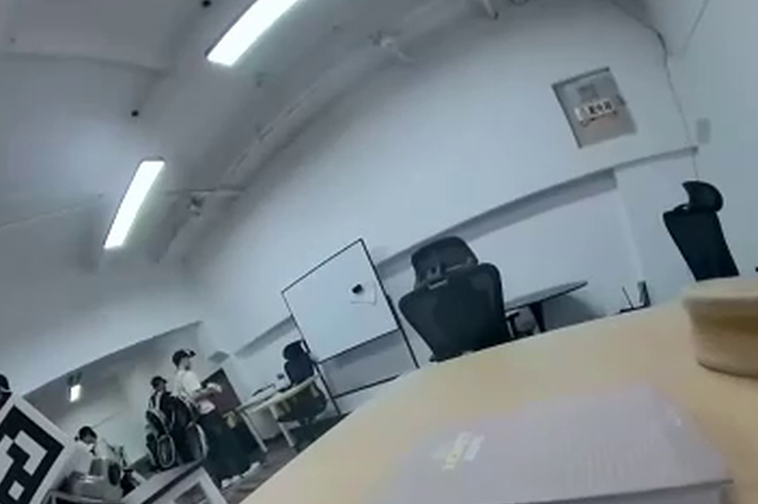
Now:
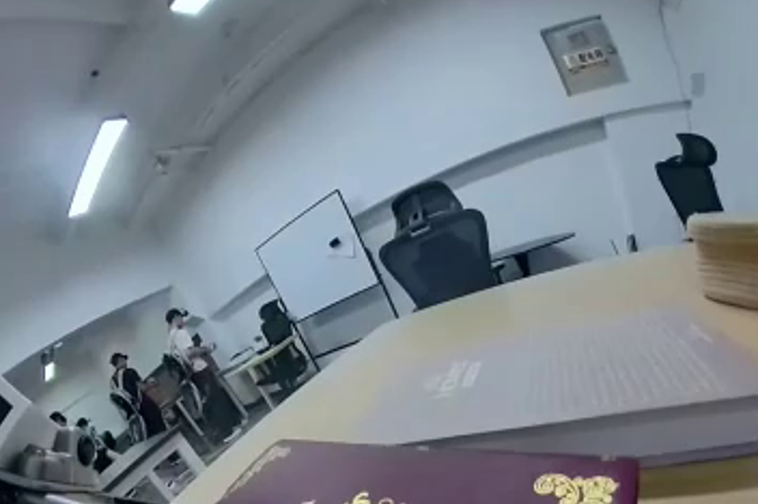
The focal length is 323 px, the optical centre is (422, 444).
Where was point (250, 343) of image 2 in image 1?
[273, 381]
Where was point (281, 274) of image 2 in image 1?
[304, 317]
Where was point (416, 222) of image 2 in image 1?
[434, 276]
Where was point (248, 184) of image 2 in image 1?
[277, 229]
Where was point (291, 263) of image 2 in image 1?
[315, 307]
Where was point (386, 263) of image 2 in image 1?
[405, 313]
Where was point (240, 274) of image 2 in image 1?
[265, 314]
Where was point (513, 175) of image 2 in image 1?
[528, 226]
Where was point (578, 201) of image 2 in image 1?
[590, 250]
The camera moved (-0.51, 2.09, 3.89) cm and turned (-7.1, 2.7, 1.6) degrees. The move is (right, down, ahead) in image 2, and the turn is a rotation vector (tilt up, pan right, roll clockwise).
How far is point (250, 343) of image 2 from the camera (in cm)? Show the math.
In image 1: (273, 381)
Lens distortion: too large to triangulate
Depth ≈ 400.6 cm
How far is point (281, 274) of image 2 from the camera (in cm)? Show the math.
In image 1: (304, 317)
Lens distortion: too large to triangulate
Depth ≈ 294.6 cm
